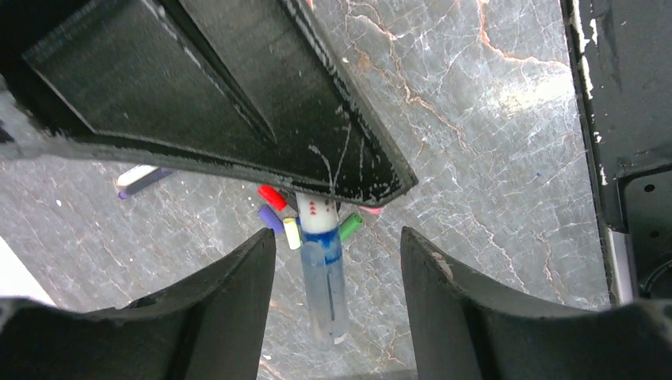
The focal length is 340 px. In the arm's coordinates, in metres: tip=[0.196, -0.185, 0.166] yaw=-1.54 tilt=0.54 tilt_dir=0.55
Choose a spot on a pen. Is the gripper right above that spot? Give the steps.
Pen: at (320, 248)
Where the gripper would land: (390, 139)
Offset right in the image ≈ 0.009 m (as if seen from straight overhead; perspective puts the point's pixel left of the landing spot)
Offset up in the image ≈ 0.023 m (as if seen from straight overhead; perspective puts the point's pixel below the landing spot)
Image right, in the arm's axes = (cos(yaw), sin(yaw)) = (cos(-1.54), sin(-1.54)) = (0.031, -1.000)
Image up, in the arm's axes = (-sin(yaw), cos(yaw)) = (1.000, 0.031)
Move = offset right × image right + offset up × image up = 0.009 × (0.031, -1.000) + 0.023 × (1.000, 0.031) = (0.023, -0.008) m
New position = tip + move = (0.196, -0.185) + (0.023, -0.008) = (0.219, -0.193) m
Distance to move = √(0.023² + (-0.008)²) = 0.024 m
Lined up (within 0.02 m)? 0.024 ≥ 0.02, so no
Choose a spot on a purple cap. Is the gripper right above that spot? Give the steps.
Purple cap: at (267, 215)
Where the gripper would land: (390, 139)
Offset right in the image ≈ -0.116 m
Offset up in the image ≈ -0.083 m
Image right, in the arm's axes = (cos(yaw), sin(yaw)) = (cos(-1.54), sin(-1.54)) = (0.031, -1.000)
Image up, in the arm's axes = (-sin(yaw), cos(yaw)) = (1.000, 0.031)
Move = offset right × image right + offset up × image up = -0.116 × (0.031, -1.000) + (-0.083) × (1.000, 0.031) = (-0.087, 0.113) m
New position = tip + move = (0.196, -0.185) + (-0.087, 0.113) = (0.109, -0.072) m
Distance to move = √((-0.087)² + 0.113²) = 0.143 m
Lined up (within 0.02 m)? 0.143 ≥ 0.02, so no
